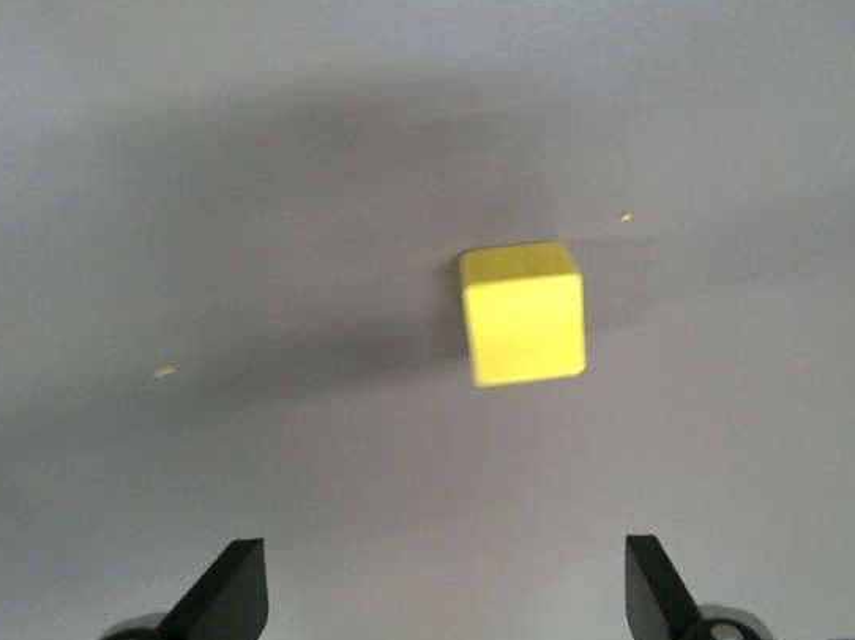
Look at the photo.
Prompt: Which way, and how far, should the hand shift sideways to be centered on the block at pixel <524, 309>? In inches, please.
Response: right by 1.1 inches

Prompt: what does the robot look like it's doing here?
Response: lining up to pick something up

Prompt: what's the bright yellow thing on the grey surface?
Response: a cube-shaped block

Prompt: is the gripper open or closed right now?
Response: The gripper is open, with its two fingers spread well apart.

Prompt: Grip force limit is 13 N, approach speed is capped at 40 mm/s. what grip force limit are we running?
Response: The grip force limit is 13 N.

